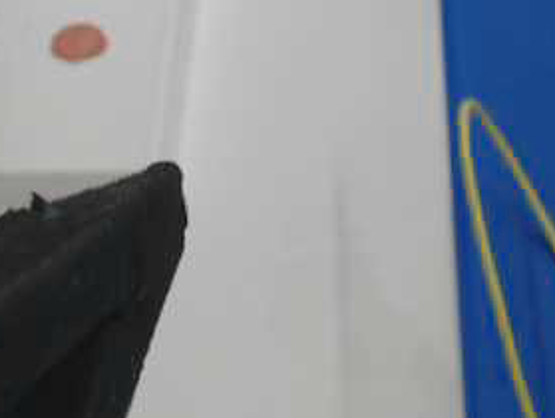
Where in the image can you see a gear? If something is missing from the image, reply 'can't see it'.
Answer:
can't see it
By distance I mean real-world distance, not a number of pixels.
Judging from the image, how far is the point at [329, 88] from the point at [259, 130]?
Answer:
2.7 cm
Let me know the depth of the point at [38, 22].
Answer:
38.2 cm
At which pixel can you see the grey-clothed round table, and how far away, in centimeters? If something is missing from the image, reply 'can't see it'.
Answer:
can't see it
